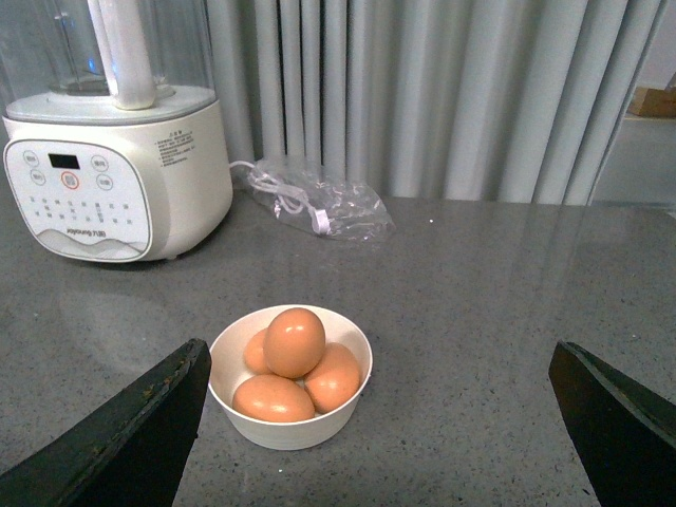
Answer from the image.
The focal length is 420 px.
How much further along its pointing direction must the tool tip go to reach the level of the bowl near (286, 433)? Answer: 10.0 cm
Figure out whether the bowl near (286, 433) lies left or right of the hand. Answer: left
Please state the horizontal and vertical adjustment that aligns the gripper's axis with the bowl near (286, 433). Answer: 4.1 cm to the left and 16.1 cm down
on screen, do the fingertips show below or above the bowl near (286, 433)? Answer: above
